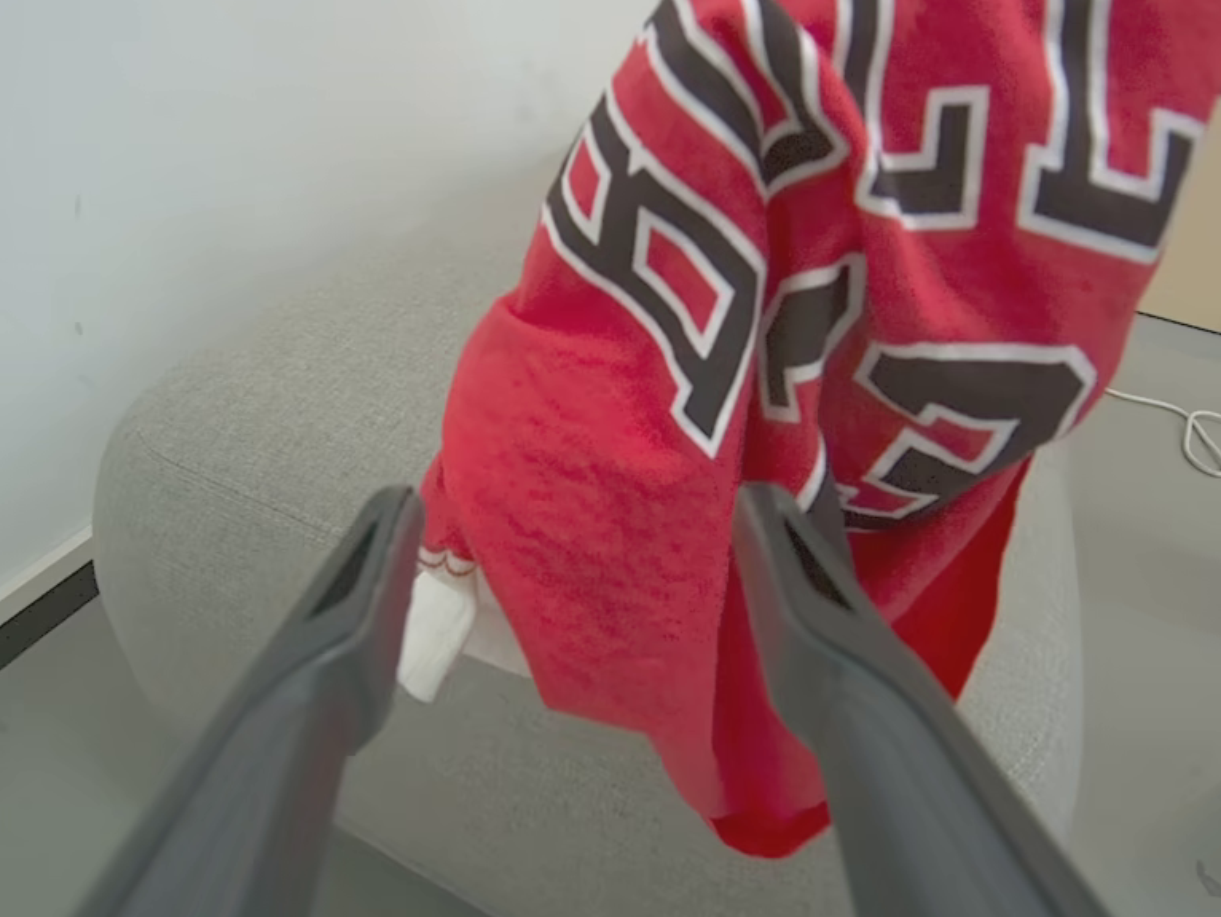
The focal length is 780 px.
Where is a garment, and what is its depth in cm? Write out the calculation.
Position in the image: (818, 310)
Edge pixels: (576, 144), (1095, 392)
Apparent span = √((1095 - 576)² + (392 - 144)²) = 575 px
Real span ≈ 9.5 cm
Distance = focal length × real span / apparent span = 780 × 9.5 / 575 = 12.9 cm
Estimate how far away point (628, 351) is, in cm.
13.3
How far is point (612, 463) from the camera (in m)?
0.132
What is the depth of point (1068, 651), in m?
0.347
